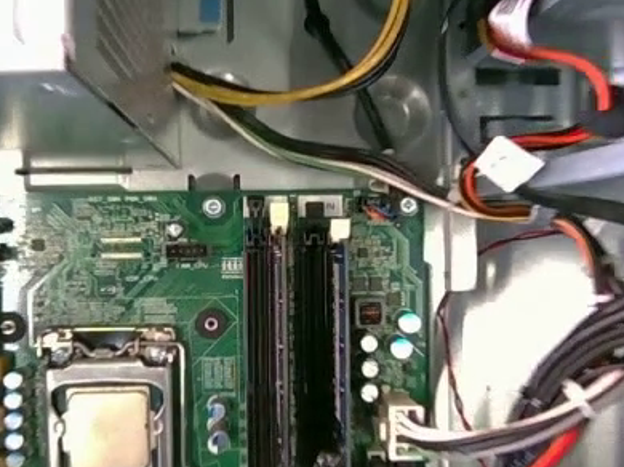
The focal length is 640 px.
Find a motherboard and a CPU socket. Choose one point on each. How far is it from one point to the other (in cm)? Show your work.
Motherboard: at (21, 386), depth ≈ 23.1 cm
CPU socket: at (111, 389), depth ≈ 23.1 cm
Gap across the image ≈ 3.3 cm
Depth gap = 23.1 - 23.1 = 0.0 cm
Total distance = √(gap across the image² + depth gap²) = √(3.3² + 0.0²) = 3.3 cm
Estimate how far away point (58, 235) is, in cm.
23.5
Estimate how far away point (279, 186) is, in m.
0.245
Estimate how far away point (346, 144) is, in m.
0.247
